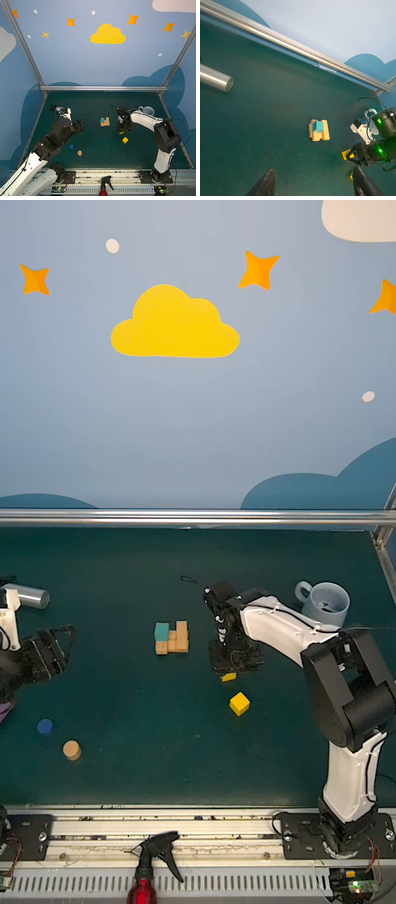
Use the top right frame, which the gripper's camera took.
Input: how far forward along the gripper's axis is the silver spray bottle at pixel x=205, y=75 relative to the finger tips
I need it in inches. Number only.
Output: 9.6
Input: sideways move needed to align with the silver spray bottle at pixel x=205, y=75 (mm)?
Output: left: 289
